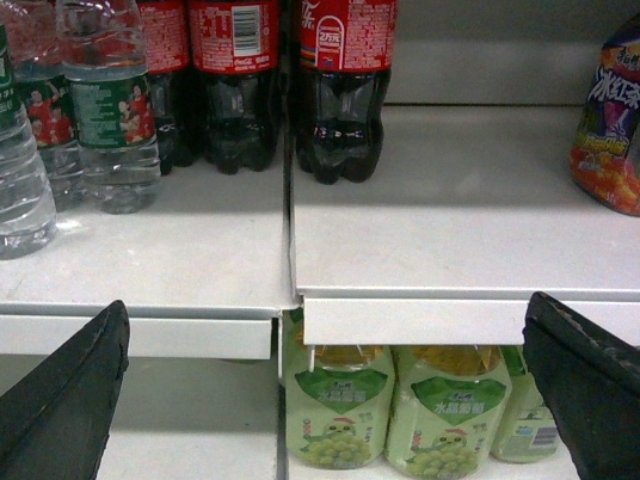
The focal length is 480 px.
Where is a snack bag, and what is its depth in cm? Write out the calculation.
Pixel: (611, 153)
Edge pixels: (611, 38), (611, 207)
Size in the image = 207 − 38 = 169 px
True size ≈ 13.7 cm
Depth = focal length × true size ÷ size in the image = 480 × 13.7 ÷ 169 = 38.9 cm
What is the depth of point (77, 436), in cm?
7.7
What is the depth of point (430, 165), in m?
0.472
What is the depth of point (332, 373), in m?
0.393
